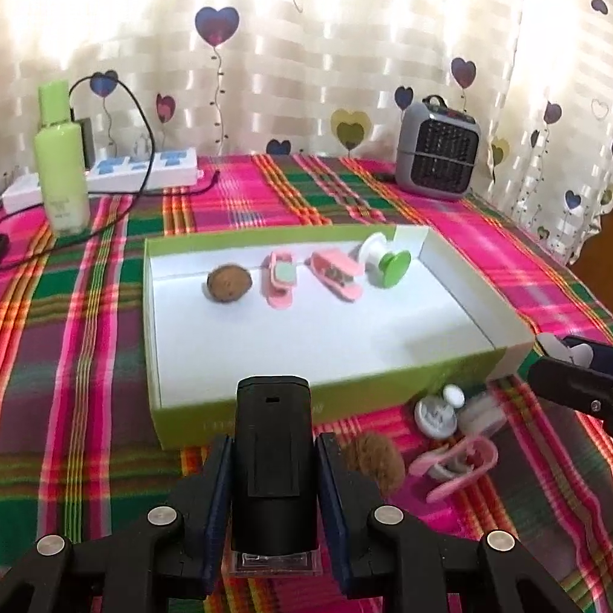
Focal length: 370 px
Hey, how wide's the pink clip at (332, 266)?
1.1 in

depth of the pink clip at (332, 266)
10.3 in

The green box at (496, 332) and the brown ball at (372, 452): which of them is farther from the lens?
the green box

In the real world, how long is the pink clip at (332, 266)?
1.8 in

